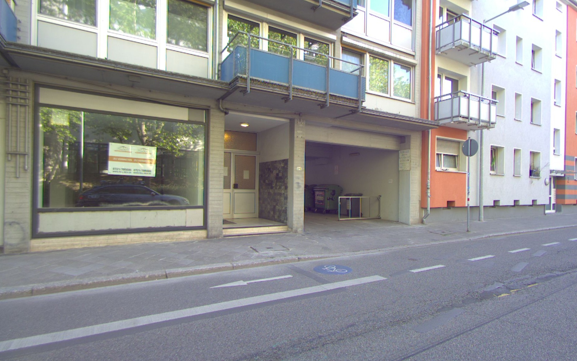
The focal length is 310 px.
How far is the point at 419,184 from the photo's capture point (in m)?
12.3

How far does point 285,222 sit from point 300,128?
2825 millimetres

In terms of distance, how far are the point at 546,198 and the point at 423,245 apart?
15823 millimetres

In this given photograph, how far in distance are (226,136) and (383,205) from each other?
719 cm

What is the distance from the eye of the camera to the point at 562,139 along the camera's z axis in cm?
1858

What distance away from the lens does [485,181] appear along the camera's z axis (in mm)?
14465

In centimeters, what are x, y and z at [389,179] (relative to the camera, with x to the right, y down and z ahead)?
(426, -4, 1309)

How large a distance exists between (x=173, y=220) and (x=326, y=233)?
4262 mm

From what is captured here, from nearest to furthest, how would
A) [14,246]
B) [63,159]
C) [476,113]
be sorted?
[14,246], [63,159], [476,113]

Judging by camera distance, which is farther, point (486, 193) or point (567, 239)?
point (486, 193)

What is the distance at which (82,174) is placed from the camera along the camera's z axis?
18.5 m

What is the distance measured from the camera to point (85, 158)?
18.6 meters

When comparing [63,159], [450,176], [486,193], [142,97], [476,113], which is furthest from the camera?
[486,193]

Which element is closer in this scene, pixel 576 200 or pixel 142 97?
pixel 142 97

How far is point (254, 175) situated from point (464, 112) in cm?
830

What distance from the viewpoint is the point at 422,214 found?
481 inches

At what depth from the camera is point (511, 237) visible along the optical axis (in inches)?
383

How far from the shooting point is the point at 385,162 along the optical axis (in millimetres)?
13270

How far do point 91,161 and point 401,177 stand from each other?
57.7ft

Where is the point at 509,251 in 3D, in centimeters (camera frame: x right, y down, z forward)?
(548, 168, 760)

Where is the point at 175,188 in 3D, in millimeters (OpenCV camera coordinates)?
(-4281, 285, 11845)

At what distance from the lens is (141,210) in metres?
7.48

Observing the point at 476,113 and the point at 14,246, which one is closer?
the point at 14,246
